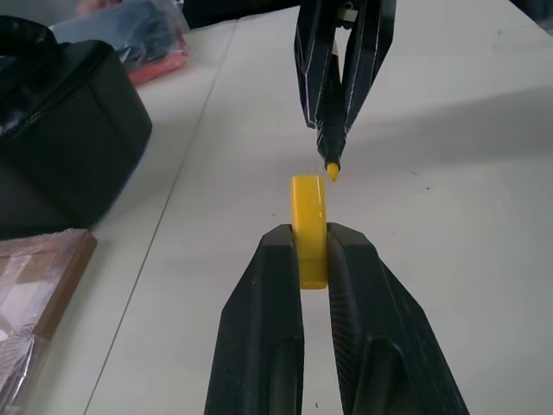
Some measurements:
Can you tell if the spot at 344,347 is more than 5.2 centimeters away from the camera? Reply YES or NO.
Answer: YES
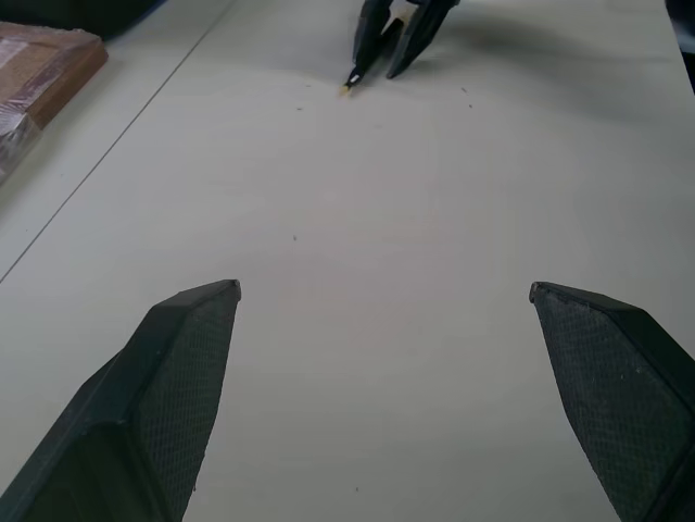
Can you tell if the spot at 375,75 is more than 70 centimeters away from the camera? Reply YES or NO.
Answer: NO
